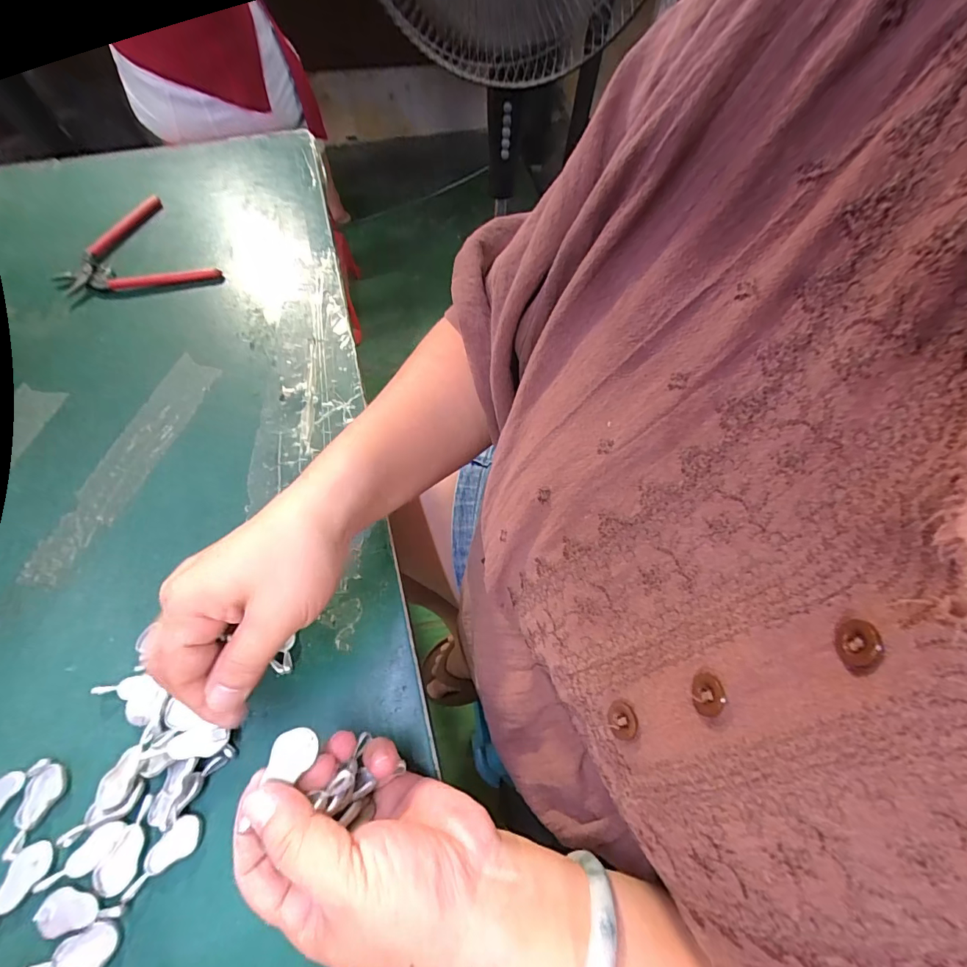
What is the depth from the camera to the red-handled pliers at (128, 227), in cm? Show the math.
Edge pixels: (53, 277), (224, 277)
True size parallel to the image plane ~ 16.8 cm
Size in the image = 224 - 53 = 171 px
Focal length ~ 440 px
Depth = focal length * true size / size in the image = 440 * 16.8 / 171 = 43.2 cm
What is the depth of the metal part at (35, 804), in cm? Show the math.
Edge pixels: (40, 760), (13, 859)
True size parallel to the image plane ~ 5.6 cm
Size in the image = sqrt((40 - 13)**2 + (859 - 760)**2) = 103 px
Depth = focal length * true size / size in the image = 440 * 5.6 / 103 = 23.9 cm
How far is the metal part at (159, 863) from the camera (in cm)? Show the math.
Edge pixels: (200, 820), (120, 901)
True size parallel to the image plane ~ 5.9 cm
Size in the image = sqrt((200 - 120)**2 + (901 - 820)**2) = 114 px
Depth = focal length * true size / size in the image = 440 * 5.9 / 114 = 22.8 cm
